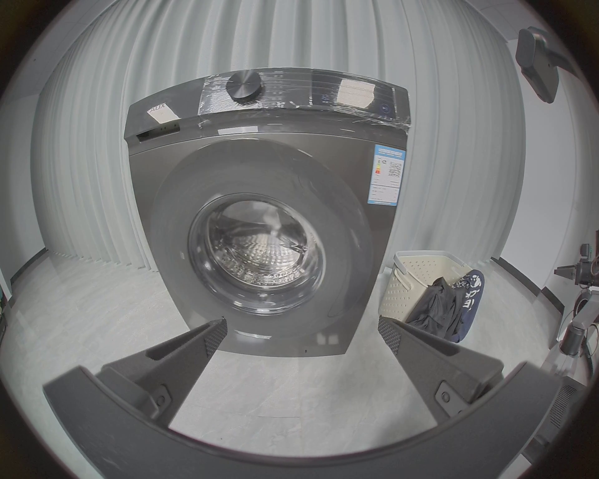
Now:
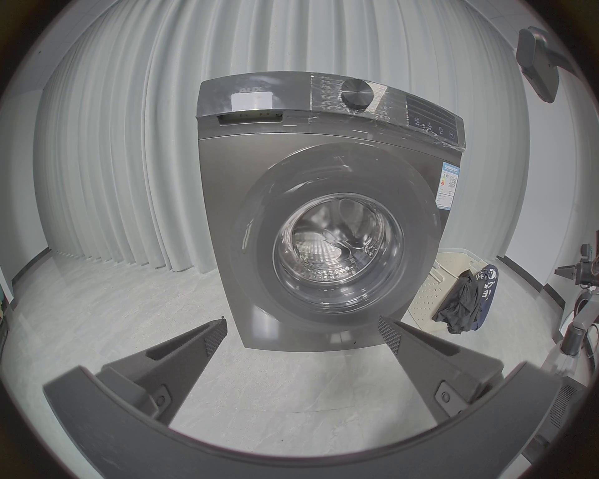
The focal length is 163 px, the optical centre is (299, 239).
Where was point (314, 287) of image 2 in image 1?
[253, 291]
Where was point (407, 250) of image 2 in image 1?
[330, 256]
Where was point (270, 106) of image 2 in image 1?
[169, 119]
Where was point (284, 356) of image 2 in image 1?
[236, 358]
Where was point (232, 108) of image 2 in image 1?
[144, 127]
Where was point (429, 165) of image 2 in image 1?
[349, 150]
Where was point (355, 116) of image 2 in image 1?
[243, 110]
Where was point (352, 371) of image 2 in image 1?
[303, 380]
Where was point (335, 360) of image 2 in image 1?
[287, 366]
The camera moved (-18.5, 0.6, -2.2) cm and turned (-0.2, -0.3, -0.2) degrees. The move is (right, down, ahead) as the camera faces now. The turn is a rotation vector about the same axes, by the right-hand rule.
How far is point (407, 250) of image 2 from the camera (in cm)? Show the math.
Same point in image 1: (330, 256)
Lens distortion: too large to triangulate
Estimated depth ≈ 32.8 cm
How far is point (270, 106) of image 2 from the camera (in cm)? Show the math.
Same point in image 1: (169, 119)
Lens distortion: too large to triangulate
Estimated depth ≈ 22.3 cm
